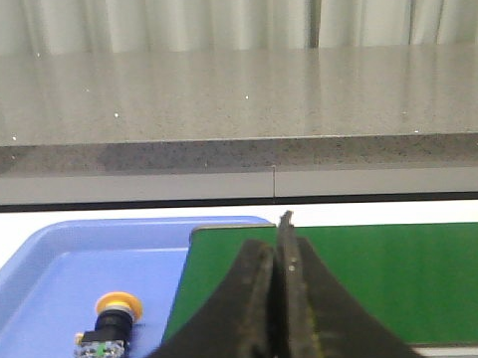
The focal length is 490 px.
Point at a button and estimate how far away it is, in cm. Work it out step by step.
Position in the image: (107, 340)
Endpoints: (83, 333), (128, 350)
Apparent span = √((128 − 83)² + (350 − 333)²) = 48 px
Real span ≈ 3.8 cm
Distance = focal length × real span / apparent span = 490 × 3.8 / 48 = 38.8 cm
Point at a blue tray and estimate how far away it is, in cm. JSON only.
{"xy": [24, 289], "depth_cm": 47.1}
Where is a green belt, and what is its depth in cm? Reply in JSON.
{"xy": [412, 274], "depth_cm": 38.1}
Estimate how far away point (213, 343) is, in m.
0.07
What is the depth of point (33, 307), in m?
0.46
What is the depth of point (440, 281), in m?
0.37
